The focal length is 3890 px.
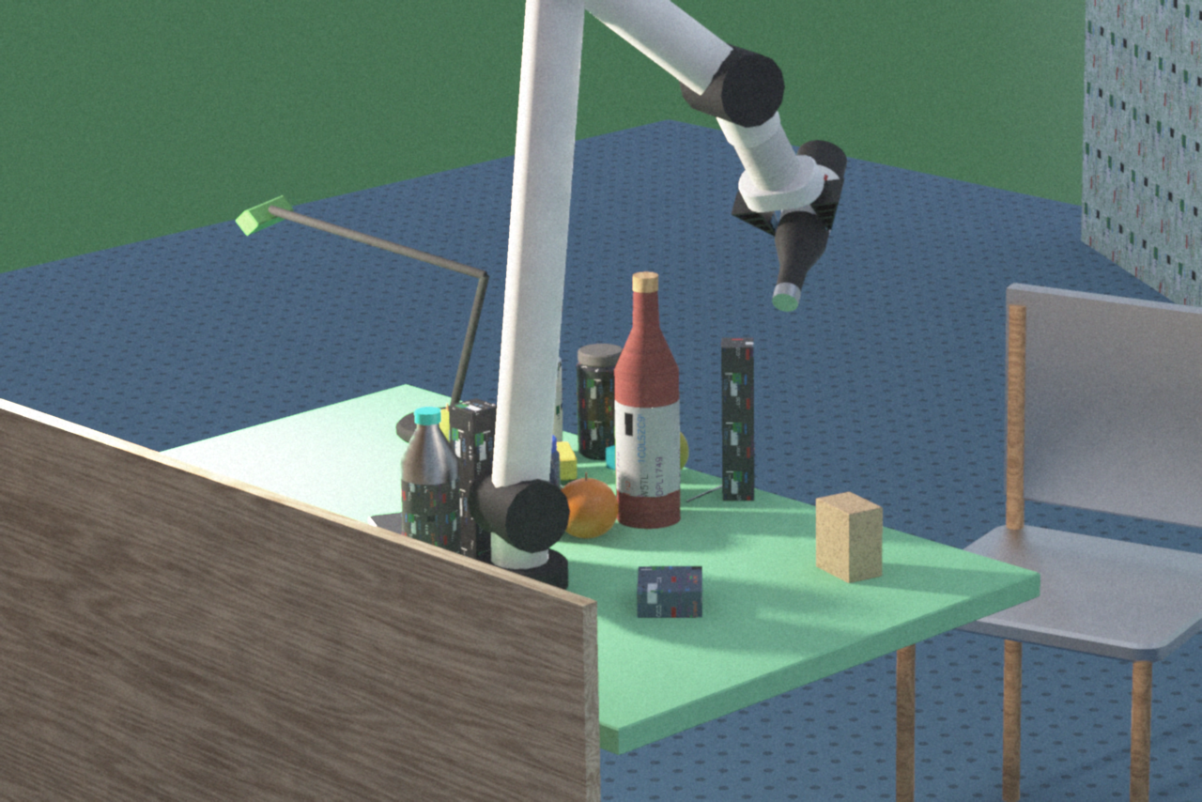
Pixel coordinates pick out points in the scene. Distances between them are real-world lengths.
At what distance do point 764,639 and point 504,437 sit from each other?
1.227 feet

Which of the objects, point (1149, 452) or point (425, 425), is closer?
point (425, 425)

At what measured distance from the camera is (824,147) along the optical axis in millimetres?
4526

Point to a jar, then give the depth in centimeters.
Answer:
[596,399], 483.7 centimeters

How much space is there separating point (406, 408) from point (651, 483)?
602mm

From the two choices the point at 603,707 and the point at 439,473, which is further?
the point at 439,473

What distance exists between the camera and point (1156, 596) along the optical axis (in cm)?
577.3

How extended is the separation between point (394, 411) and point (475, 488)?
2.325 ft

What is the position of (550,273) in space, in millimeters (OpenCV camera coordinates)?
(-55, -141, 4292)

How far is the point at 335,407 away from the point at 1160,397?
1439mm

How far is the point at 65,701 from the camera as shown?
463.8 centimetres

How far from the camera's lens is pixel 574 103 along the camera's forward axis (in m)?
4.260

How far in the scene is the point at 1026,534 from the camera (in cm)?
605.4

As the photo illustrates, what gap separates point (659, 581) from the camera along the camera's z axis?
4333mm

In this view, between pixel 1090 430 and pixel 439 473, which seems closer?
pixel 439 473

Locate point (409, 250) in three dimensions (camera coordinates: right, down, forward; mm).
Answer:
(-242, -191, 4930)

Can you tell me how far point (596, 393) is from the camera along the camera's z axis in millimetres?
4835

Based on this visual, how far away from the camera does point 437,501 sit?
441.8cm
